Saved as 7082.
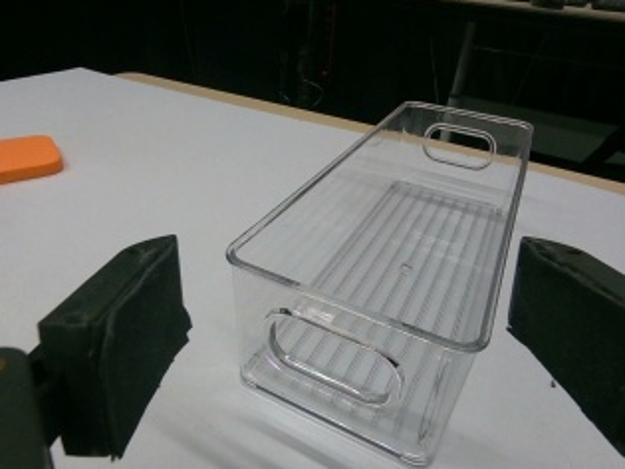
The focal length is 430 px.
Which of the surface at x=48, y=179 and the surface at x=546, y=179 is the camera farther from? the surface at x=546, y=179
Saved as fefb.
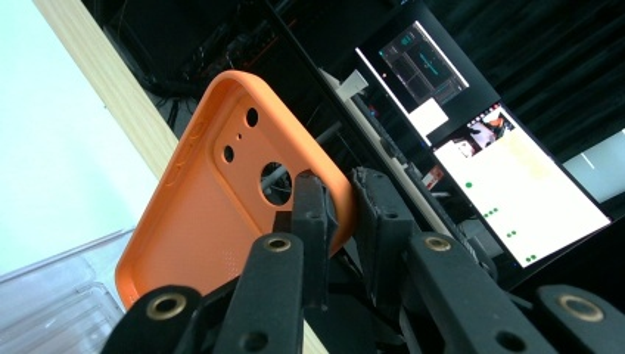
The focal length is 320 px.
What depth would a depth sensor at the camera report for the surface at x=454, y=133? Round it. 137 cm
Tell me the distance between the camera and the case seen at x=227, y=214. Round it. 12 cm
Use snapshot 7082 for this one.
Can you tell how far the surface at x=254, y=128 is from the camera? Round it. 49 cm
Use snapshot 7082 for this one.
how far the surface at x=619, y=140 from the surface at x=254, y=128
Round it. 54 cm
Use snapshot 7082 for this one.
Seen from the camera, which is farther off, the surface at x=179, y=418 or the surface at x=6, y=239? the surface at x=6, y=239
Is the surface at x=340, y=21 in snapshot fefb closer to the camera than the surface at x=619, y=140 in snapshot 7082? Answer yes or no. no
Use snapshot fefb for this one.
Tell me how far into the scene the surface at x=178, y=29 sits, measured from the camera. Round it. 142 cm
